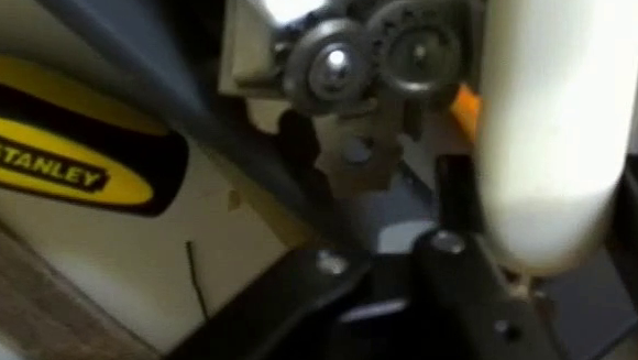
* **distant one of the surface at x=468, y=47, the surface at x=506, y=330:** The surface at x=468, y=47
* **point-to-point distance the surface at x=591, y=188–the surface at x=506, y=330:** 6.3 cm
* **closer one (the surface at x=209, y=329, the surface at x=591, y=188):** The surface at x=209, y=329
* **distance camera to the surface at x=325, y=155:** 17.9 cm
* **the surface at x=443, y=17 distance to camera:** 16.0 cm
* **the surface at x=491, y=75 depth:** 14.7 cm
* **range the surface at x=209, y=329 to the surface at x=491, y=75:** 7.2 cm
